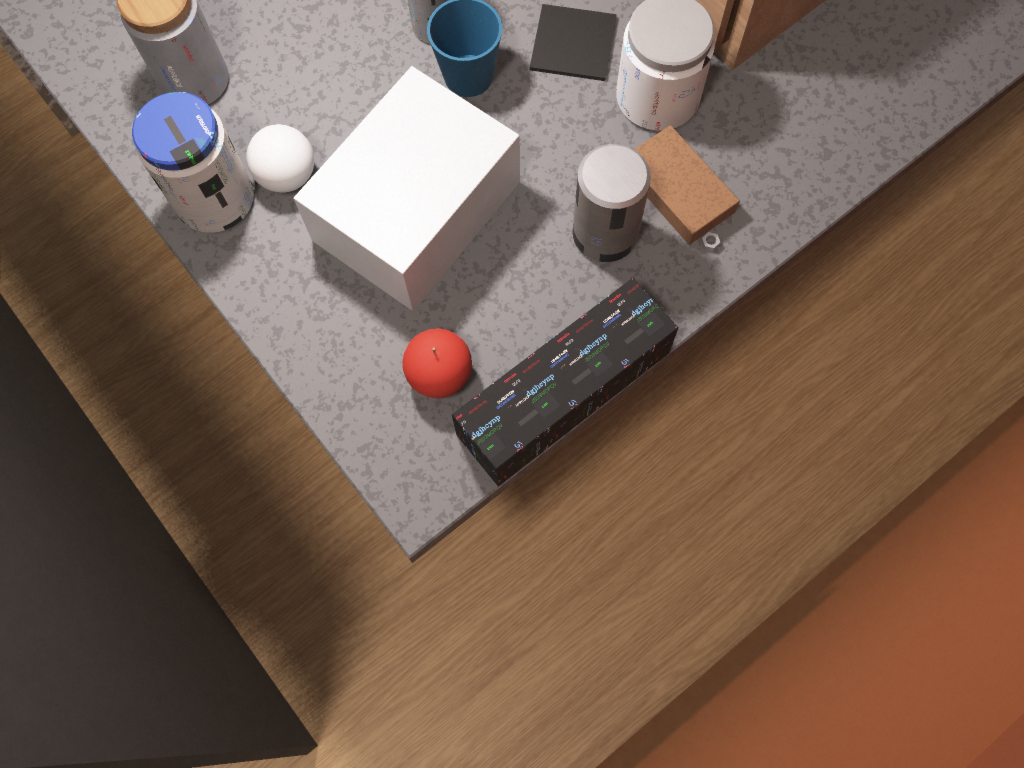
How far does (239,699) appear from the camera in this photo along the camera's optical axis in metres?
1.280

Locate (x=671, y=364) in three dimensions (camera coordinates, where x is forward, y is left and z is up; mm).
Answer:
(1708, -259, 32)

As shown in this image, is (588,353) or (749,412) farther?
(749,412)

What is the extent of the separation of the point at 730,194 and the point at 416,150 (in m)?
0.314

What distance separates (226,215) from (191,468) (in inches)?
28.65

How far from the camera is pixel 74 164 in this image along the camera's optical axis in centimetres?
183.8

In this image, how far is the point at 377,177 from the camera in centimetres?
98.3

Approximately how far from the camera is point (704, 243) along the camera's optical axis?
104.8 centimetres

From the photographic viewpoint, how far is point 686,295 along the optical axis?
1.040 meters

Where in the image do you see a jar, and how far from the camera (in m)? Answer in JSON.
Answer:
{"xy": [664, 62], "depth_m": 0.991}

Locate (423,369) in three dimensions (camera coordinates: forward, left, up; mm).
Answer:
(960, 81, 13)

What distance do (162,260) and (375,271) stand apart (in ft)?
2.972

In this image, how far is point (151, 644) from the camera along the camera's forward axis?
3.578 feet

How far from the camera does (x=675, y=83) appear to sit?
101.3 centimetres

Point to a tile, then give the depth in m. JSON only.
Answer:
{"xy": [573, 42], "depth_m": 1.127}

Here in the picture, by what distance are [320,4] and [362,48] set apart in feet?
0.247

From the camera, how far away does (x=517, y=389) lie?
93.8 cm

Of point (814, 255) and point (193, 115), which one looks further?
point (814, 255)

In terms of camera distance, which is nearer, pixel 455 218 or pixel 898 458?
pixel 455 218
